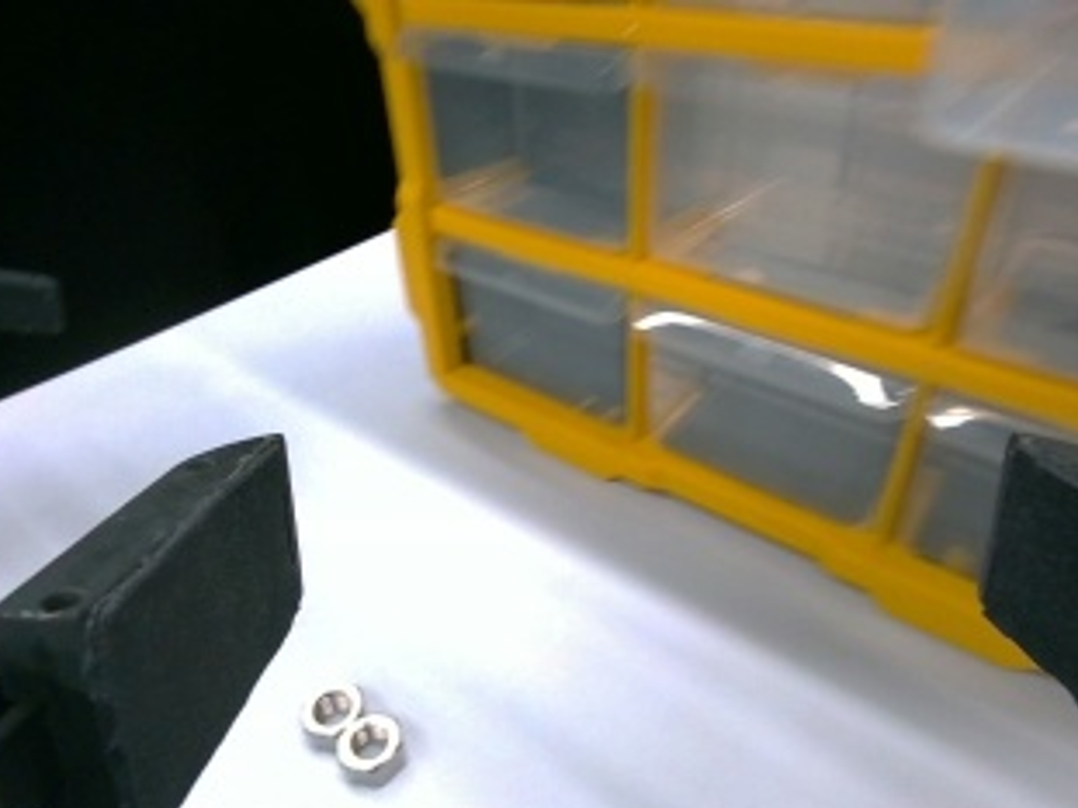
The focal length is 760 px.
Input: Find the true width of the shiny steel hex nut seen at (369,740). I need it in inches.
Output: 0.9 in
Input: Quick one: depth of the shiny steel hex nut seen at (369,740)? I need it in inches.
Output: 10.8 in
